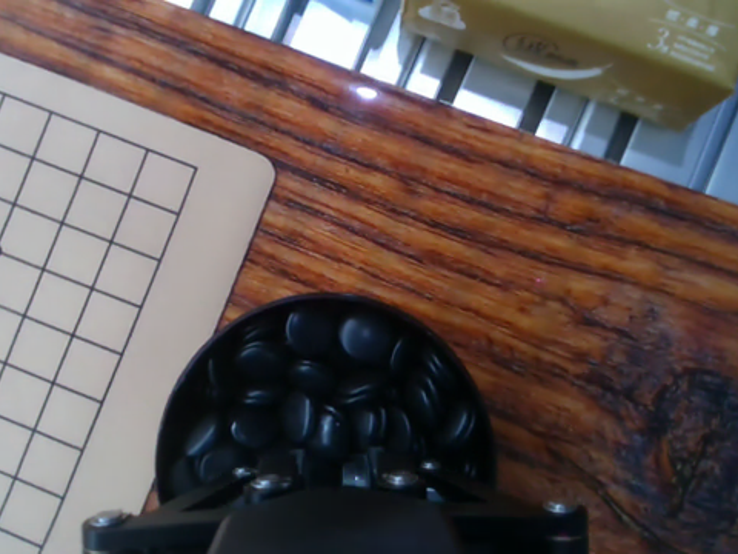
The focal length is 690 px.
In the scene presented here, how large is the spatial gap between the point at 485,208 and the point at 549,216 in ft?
0.095

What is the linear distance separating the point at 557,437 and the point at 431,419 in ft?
0.242

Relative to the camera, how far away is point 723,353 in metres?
0.311

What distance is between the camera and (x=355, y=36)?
0.320m

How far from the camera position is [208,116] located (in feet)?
1.033

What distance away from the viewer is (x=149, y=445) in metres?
0.307

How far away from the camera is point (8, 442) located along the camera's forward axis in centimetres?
30.6

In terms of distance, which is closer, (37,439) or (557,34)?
(557,34)

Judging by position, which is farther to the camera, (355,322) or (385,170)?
(385,170)

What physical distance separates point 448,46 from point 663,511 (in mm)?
227

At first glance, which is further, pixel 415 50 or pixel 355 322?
pixel 415 50

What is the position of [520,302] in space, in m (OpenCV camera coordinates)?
(0.067, 0.011, 0.312)

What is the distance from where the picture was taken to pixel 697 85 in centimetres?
27.0

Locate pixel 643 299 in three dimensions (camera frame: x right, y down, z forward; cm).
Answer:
(12.1, 1.0, 31.2)

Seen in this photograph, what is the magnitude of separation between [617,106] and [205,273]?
0.645ft

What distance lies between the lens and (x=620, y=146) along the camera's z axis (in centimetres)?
31.8

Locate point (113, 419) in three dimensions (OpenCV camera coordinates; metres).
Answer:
(-0.114, 0.063, 0.308)

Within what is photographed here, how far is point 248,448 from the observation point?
0.893ft

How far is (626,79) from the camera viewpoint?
28.4 centimetres

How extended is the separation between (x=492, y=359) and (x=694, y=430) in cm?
9.2

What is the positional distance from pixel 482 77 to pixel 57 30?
19.6 cm
